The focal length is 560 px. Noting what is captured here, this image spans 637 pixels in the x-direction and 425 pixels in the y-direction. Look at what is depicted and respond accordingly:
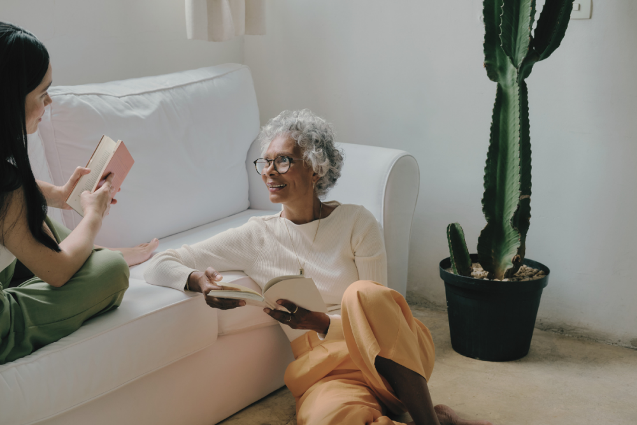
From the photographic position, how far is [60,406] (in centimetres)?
119

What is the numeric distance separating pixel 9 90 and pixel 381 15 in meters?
1.71

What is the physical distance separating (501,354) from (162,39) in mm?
1926

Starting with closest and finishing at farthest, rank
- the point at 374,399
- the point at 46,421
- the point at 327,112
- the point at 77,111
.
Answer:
the point at 46,421
the point at 374,399
the point at 77,111
the point at 327,112

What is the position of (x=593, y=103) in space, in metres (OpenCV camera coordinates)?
(1.01, -0.40, 2.05)

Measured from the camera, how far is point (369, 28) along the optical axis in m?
2.48

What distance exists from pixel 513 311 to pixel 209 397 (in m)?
1.06

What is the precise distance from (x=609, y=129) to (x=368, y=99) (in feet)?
3.27

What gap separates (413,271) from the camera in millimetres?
2572

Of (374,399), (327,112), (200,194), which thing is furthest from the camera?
(327,112)

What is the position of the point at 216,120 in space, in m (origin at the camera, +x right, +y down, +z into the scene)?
(-0.40, -0.36, 2.18)

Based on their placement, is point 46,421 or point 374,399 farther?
point 374,399

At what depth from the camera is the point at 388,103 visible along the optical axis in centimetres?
249

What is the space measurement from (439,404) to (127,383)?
845 millimetres

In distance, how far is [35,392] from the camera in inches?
45.1

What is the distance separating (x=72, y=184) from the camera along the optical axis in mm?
1512

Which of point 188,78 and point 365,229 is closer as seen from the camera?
point 365,229

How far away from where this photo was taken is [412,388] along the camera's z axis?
4.48 feet

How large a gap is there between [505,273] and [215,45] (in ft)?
5.70

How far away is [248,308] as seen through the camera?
1.60 meters

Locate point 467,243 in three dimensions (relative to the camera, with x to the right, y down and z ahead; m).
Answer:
(0.64, 0.13, 2.40)

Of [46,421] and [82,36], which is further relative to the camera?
[82,36]

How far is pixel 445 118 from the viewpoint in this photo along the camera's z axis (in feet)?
7.72
